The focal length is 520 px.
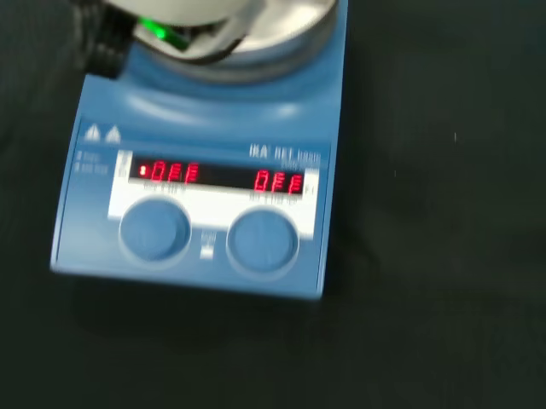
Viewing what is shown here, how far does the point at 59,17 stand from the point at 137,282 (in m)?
0.239

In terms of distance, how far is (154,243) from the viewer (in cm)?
28.7

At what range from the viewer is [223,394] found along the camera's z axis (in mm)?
295

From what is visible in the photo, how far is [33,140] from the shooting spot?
366 mm

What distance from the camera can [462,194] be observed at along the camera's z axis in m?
0.359

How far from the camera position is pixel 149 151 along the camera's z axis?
0.310 m

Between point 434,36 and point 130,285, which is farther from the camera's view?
point 434,36

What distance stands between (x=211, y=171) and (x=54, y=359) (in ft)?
0.458

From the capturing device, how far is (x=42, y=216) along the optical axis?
0.340 m

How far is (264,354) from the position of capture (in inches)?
12.04

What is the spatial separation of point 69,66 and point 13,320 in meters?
0.195

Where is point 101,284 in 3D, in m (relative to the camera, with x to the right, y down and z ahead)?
(-0.107, 0.048, 0.321)

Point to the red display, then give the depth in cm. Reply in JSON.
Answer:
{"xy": [220, 176], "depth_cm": 30.4}

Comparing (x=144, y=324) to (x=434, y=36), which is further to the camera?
(x=434, y=36)

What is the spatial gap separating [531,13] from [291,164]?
10.98 inches

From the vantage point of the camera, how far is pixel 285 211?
0.297 meters

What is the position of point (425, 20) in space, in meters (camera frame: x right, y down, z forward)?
(0.124, -0.154, 0.434)
